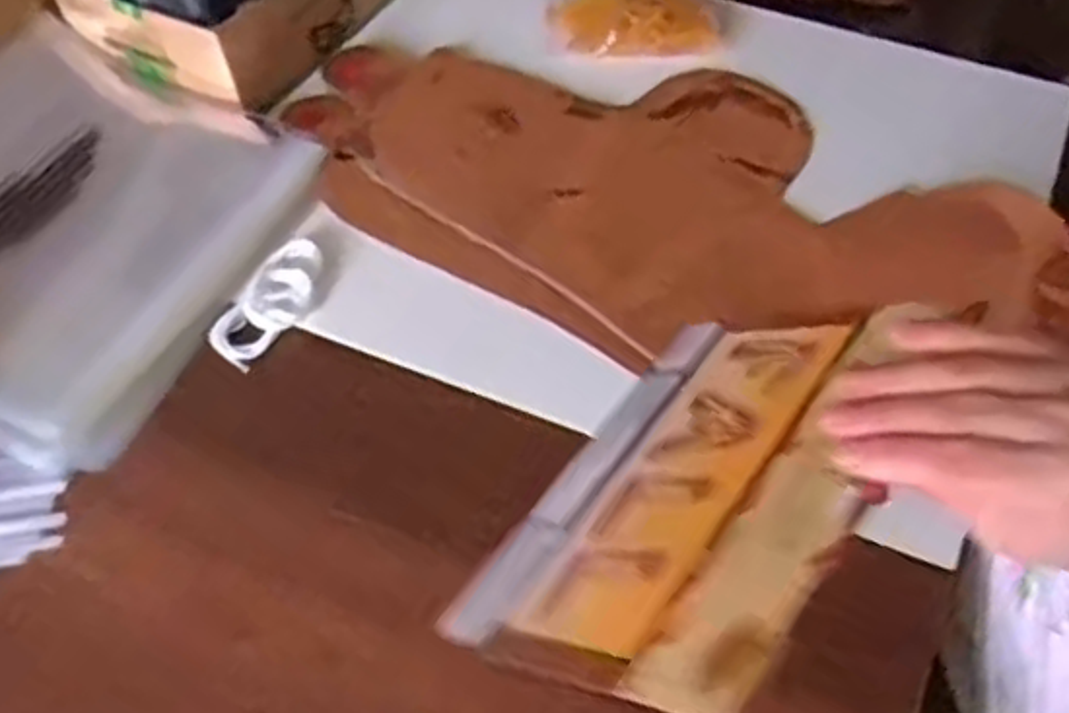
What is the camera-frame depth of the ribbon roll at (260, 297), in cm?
56.0
